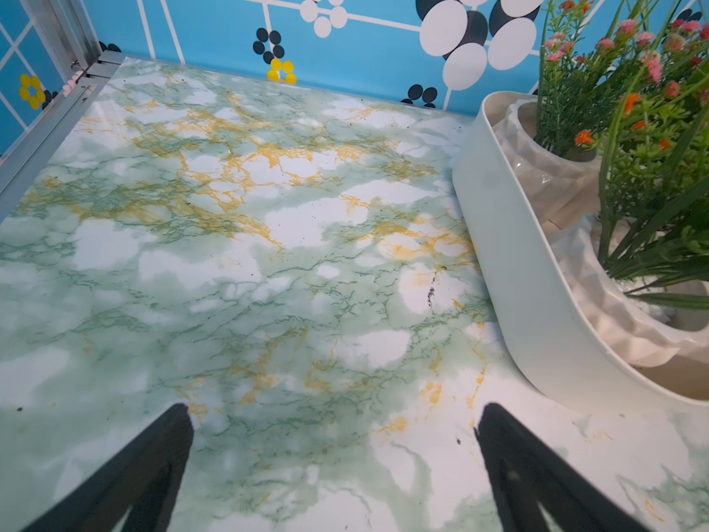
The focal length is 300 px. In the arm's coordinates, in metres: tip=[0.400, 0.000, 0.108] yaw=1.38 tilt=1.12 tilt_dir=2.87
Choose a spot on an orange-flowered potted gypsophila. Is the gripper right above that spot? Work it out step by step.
Orange-flowered potted gypsophila: at (648, 262)
Where the gripper would land: (300, 450)
Error right in the picture ~ 0.183 m
Error up in the picture ~ 0.078 m
Picture right, in the arm's axes = (cos(yaw), sin(yaw)) = (cos(1.38), sin(1.38)) = (0.190, 0.982)
Picture up, in the arm's axes = (-sin(yaw), cos(yaw)) = (-0.982, 0.190)
Move = error right * picture right + error up * picture up = 0.183 * (0.190, 0.982) + 0.078 * (-0.982, 0.190) = (-0.042, 0.195) m
Target = tip + move = (0.400, 0.000) + (-0.042, 0.195) = (0.358, 0.195) m
Distance to move = sqrt((-0.042)**2 + 0.195**2) = 0.199 m
Lined up (within 0.02 m)? 0.199 >= 0.02, so no
